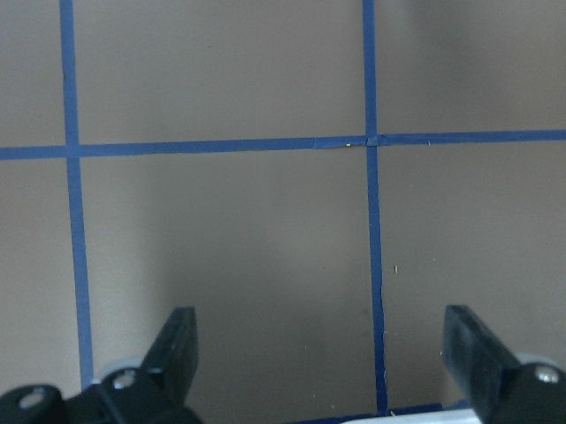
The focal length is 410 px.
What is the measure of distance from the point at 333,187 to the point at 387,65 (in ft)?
0.385

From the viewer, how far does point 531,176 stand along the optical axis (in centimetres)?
37.9

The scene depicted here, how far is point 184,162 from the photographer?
1.110ft

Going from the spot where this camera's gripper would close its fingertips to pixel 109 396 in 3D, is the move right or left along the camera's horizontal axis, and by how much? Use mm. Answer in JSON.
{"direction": "left", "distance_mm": 52}

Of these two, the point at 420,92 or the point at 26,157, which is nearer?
the point at 26,157

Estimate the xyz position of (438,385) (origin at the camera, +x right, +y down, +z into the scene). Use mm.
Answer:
(131, 155, 366)

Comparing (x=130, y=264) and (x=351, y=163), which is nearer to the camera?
(x=130, y=264)

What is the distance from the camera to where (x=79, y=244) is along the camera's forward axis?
0.327 metres

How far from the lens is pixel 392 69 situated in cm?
36.1

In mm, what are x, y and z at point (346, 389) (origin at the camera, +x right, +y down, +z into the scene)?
(48, 154, 355)

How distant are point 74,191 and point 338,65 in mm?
240

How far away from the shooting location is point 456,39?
1.212 ft

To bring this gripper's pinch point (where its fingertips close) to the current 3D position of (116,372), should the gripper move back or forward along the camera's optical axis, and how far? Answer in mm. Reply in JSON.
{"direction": "back", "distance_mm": 59}

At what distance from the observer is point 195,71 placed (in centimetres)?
33.9

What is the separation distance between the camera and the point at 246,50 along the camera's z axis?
0.344 meters

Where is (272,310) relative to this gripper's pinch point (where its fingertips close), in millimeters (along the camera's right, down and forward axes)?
(-26, 45, 188)

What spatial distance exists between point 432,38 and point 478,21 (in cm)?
4.8

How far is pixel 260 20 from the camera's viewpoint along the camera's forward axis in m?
0.346

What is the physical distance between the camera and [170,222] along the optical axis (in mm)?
337

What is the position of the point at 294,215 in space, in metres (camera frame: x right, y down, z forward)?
(0.004, 0.004, 0.350)

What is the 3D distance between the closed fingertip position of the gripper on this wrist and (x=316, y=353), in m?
0.210

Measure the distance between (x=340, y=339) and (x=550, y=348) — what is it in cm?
20.0

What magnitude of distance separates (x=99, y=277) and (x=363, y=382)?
0.236m

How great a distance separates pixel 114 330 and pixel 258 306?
0.117 m
